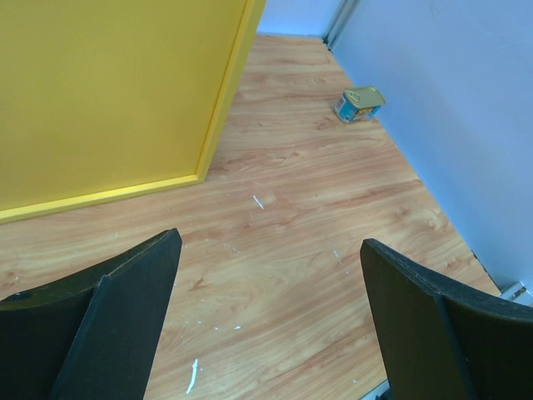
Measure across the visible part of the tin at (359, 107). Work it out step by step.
Actual size ≈ 6.7 cm
Endpoints: (356, 87), (362, 119)
Apparent size = √((362 − 356)² + (119 − 87)²) = 33 px
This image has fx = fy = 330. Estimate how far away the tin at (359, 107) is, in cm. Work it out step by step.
Depth = focal length × actual size / apparent size = 330 × 6.7 / 33 = 67.0 cm
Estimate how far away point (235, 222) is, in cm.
46.6
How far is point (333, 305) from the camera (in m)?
0.454
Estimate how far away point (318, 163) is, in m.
0.591
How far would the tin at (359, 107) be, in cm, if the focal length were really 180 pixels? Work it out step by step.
Depth = focal length × actual size / apparent size = 180 × 6.7 / 33 = 36.5 cm
